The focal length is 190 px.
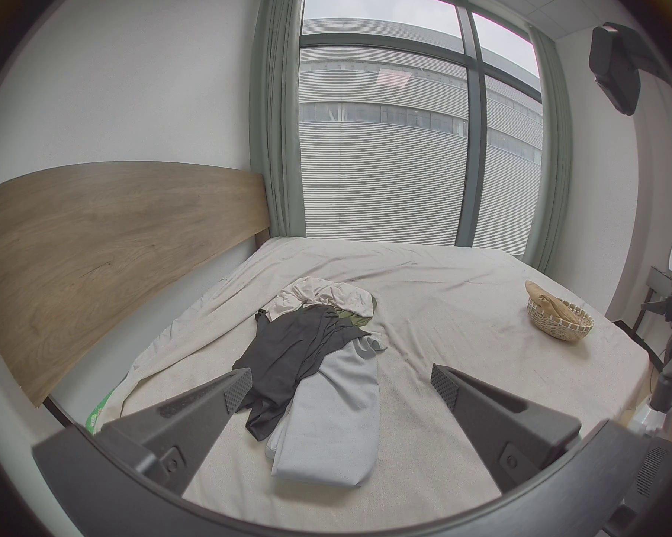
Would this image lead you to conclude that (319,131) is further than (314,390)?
Yes

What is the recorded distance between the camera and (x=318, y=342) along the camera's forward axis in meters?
0.41

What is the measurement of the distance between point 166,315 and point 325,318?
516 millimetres

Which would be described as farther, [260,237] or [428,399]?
[260,237]

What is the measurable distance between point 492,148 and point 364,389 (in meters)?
1.88

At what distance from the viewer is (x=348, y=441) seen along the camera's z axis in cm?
22.9

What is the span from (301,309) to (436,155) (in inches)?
61.11

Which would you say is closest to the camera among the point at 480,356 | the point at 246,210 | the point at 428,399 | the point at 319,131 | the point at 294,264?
the point at 428,399

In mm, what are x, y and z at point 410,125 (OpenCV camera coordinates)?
(563, -1096, 1215)

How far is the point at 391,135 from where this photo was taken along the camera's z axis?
4.116 ft

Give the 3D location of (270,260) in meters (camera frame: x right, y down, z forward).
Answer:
(-0.337, -0.041, 0.964)

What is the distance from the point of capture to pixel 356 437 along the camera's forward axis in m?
0.24

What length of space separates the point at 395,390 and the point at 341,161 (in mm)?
1458

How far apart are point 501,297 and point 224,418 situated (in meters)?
0.95

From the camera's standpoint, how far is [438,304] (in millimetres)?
623

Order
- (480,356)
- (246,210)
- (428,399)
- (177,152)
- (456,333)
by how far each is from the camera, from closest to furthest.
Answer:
(428,399)
(480,356)
(456,333)
(177,152)
(246,210)

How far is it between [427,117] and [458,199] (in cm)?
71.7

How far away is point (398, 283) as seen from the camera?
767 millimetres

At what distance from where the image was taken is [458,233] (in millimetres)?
1490

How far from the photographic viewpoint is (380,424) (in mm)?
275

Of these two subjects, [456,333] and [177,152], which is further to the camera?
[177,152]

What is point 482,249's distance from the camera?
1.35 metres

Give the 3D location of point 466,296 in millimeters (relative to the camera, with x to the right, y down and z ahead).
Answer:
(519, 107, 672)
